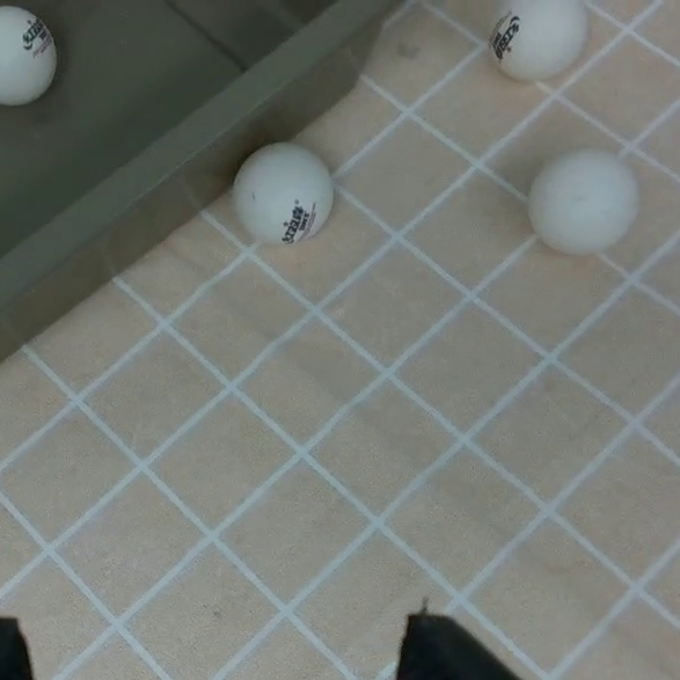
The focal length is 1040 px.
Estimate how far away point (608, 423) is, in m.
0.396
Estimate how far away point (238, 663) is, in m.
0.375
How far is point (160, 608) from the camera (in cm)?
38.4
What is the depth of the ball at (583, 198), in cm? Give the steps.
True size ~ 3.9 cm
Endpoints: (578, 151), (589, 253)
Size in pixels = sqrt((589 - 578)**2 + (253 - 151)**2) = 103 px
Depth = focal length * true size / size in pixels = 1040 * 3.9 / 103 = 39.4 cm
